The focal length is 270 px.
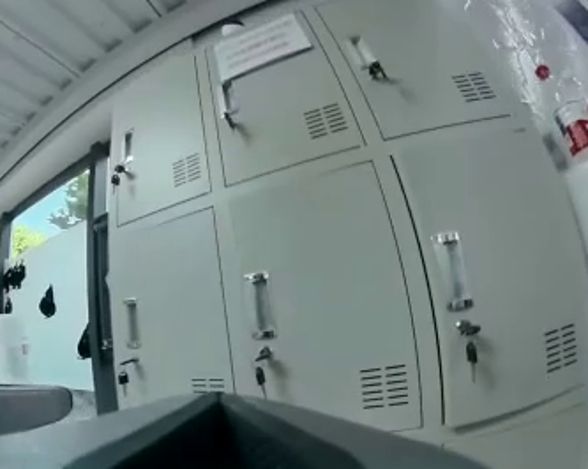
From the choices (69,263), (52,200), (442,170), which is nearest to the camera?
(442,170)

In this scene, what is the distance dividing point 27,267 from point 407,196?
2.792 meters

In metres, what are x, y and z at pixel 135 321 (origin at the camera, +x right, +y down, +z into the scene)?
(-0.321, 0.178, 0.463)

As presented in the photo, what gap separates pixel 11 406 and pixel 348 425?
0.176 meters

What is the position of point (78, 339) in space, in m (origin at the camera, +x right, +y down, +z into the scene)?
(-1.411, 0.692, 1.318)

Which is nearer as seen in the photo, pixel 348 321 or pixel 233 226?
pixel 348 321

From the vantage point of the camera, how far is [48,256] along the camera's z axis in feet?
5.173

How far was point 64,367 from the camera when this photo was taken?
4.239ft

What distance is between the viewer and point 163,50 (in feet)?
4.297

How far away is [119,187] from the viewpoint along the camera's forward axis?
0.562 meters

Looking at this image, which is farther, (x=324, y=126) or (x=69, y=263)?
(x=69, y=263)

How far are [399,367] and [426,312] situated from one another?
3.42 inches

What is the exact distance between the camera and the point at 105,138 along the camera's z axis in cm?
162.2

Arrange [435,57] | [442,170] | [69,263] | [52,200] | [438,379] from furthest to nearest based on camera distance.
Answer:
[52,200]
[69,263]
[435,57]
[442,170]
[438,379]

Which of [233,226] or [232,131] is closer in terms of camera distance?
[233,226]

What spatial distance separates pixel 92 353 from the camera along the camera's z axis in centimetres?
117.7

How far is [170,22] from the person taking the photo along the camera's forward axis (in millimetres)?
1239

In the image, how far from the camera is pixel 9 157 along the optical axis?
143.2 centimetres

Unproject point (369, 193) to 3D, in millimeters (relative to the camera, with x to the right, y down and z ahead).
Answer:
(122, -66, 439)

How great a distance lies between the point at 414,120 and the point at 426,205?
0.154 m

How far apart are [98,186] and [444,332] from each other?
202.2 cm

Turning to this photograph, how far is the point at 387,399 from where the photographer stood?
35.4cm

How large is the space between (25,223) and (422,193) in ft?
10.205
